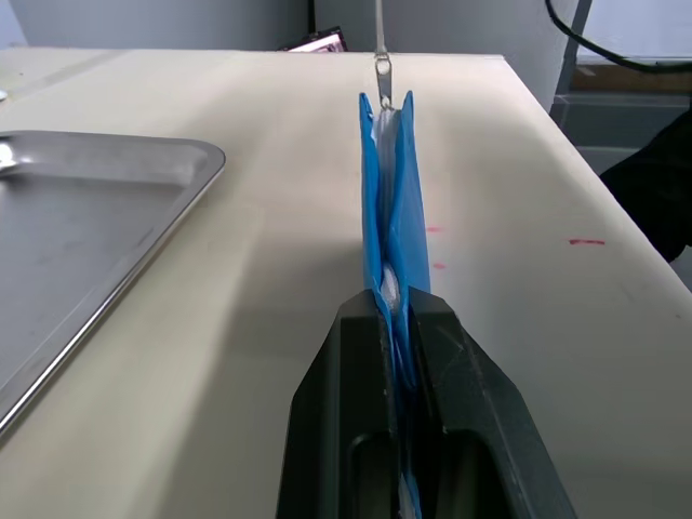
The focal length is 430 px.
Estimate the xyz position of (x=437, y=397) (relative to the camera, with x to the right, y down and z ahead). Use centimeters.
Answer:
(1.3, 2.0, 6.2)

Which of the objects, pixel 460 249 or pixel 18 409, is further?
pixel 460 249

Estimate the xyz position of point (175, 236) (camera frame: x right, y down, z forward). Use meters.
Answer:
(-0.101, -0.014, 0.252)

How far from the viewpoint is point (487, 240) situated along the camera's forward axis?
0.799 ft

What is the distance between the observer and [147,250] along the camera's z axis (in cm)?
21.6

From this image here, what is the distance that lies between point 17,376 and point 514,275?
0.222 meters

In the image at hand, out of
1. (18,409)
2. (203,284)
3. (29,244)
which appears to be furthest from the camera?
(29,244)

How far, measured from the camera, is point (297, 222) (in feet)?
0.854

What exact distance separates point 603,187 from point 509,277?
5.36 inches

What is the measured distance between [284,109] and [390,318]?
39.8cm

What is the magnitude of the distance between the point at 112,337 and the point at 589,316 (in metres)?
0.215

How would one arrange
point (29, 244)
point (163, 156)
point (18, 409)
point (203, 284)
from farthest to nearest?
point (163, 156)
point (29, 244)
point (203, 284)
point (18, 409)

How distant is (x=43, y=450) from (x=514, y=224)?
0.251m

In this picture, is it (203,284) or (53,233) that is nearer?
(203,284)

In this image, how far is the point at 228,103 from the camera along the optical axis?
457mm

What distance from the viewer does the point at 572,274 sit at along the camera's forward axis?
21.8cm

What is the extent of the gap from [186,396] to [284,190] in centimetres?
16.6

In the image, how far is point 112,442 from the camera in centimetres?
14.8

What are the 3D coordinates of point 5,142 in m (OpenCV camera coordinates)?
(-0.268, -0.092, 0.330)

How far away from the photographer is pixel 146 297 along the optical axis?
0.682 ft

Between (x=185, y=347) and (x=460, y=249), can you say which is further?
(x=460, y=249)

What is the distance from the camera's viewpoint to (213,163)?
0.286m

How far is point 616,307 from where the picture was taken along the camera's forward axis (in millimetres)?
198
